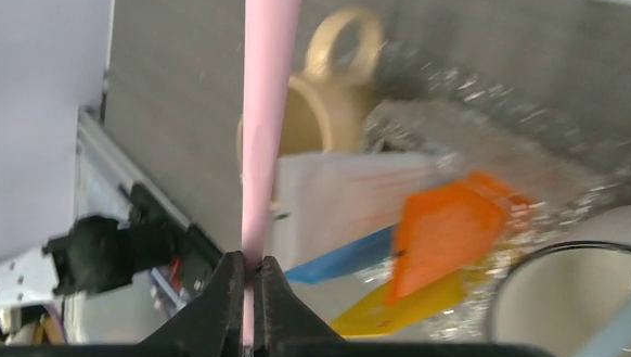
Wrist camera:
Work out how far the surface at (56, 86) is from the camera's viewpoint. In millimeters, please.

690 mm

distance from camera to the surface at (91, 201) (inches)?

29.8 in

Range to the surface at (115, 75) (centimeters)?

64.3 cm

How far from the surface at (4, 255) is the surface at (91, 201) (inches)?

7.6 in

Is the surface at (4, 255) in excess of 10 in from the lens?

yes

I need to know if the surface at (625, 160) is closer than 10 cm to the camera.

no

